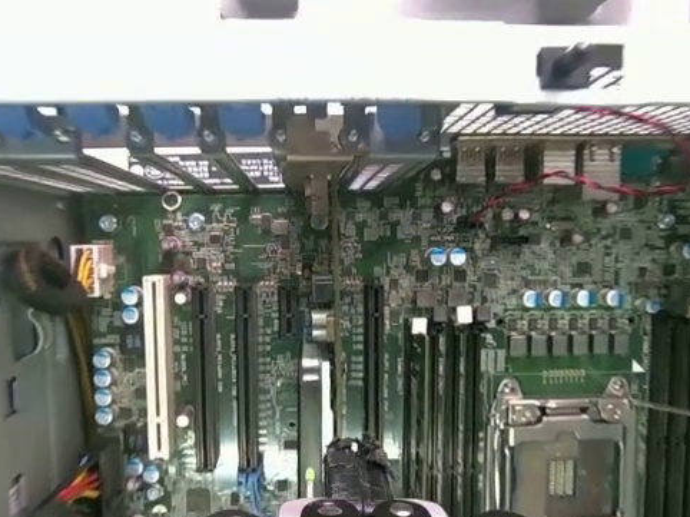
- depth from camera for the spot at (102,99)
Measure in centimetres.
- Somewhere near 11.8 centimetres.
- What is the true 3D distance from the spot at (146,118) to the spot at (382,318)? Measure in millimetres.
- That's roughly 150 millimetres.
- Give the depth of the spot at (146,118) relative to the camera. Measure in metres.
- The depth is 0.148 metres.
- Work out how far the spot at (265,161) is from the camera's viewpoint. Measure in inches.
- Roughly 7.5 inches from the viewpoint.
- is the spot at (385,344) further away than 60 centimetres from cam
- No.
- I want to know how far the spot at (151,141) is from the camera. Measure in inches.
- Looks like 6.3 inches.
